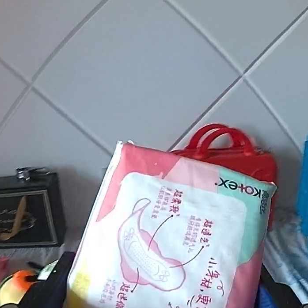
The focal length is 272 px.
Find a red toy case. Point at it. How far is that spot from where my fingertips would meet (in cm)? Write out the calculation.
Where the fingertips would meet: at (157, 256), depth ≈ 13.1 cm
Red toy case: at (222, 152), depth ≈ 64.7 cm
Forward = object depth - fingertip depth = 64.7 - 13.1 = 51.6 cm
Right of the fingertips ≈ 16.0 cm
Down from the fingertips ≈ -11.6 cm
Total distance = √(forward² + right² + down²) = √(51.6² + 16.0² + (-11.6)²) = 55.3 cm
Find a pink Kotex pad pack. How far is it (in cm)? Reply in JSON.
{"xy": [169, 262], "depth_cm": 8.5}
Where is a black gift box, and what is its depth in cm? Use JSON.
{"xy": [12, 211], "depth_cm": 62.9}
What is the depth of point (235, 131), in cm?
62.0
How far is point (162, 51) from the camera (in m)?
0.656
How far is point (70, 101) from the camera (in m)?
0.670
